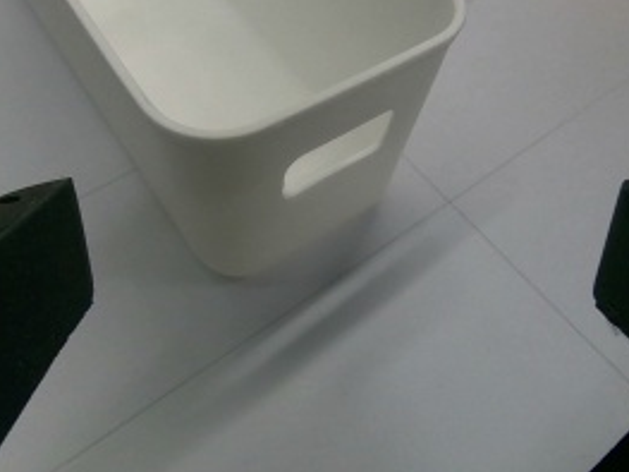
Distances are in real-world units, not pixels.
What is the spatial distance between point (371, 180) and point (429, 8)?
62mm

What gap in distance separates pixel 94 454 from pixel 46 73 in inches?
7.17

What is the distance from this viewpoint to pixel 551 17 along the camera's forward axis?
0.957 feet

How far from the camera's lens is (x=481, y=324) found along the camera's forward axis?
199 mm

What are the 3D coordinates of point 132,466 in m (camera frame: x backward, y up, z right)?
(-0.166, -0.075, -0.059)

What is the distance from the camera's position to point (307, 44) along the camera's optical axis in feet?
0.766

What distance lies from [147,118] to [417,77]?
75mm

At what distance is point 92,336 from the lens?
0.614 ft

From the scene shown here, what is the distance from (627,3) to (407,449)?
285mm

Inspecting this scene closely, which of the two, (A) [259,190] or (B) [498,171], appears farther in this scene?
(B) [498,171]

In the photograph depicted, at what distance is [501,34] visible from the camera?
11.12 inches

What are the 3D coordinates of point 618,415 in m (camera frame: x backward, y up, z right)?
(-0.185, -0.064, 0.109)

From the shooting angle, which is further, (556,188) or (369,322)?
(556,188)

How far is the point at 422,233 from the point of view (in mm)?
218

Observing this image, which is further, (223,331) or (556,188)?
(556,188)

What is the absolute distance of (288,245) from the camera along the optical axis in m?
0.194

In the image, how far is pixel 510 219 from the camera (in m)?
0.224
